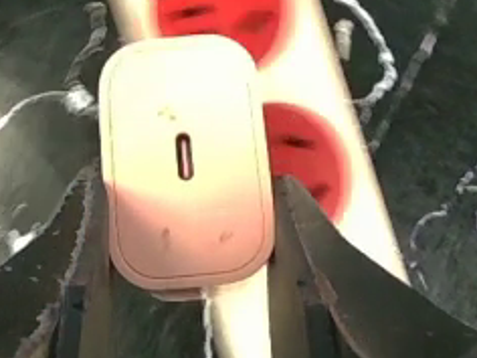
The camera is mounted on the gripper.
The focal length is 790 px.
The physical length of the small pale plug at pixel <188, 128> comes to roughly 4.1 cm.
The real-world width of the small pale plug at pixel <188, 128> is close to 2.7 cm.
